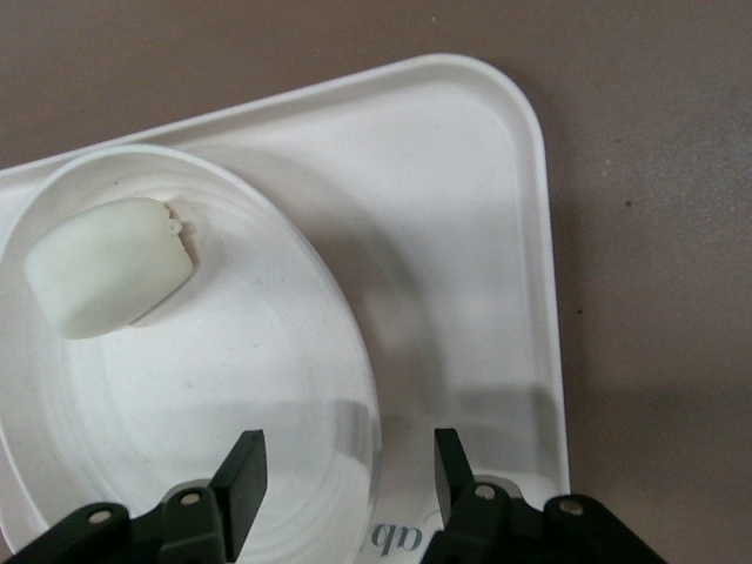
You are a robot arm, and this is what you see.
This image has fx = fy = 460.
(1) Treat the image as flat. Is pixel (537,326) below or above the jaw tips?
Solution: Above
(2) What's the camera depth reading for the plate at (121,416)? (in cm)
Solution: Approximately 22.3 cm
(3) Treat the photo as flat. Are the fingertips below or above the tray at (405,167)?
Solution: Below
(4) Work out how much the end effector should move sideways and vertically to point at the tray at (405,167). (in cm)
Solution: Right by 2.0 cm and up by 10.0 cm
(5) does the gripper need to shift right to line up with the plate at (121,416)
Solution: No
